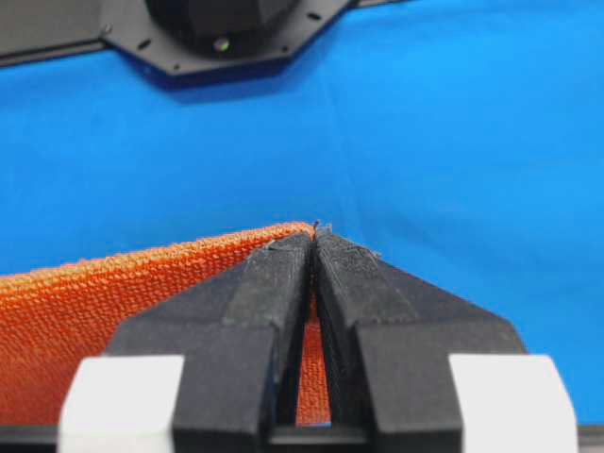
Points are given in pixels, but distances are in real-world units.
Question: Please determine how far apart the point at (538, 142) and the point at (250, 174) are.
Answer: Roughly 7.0 inches in a straight line.

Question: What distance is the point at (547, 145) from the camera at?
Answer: Depth: 14.4 inches.

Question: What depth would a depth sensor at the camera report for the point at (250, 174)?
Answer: 14.9 inches from the camera.

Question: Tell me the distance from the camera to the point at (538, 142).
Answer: Close to 14.5 inches.

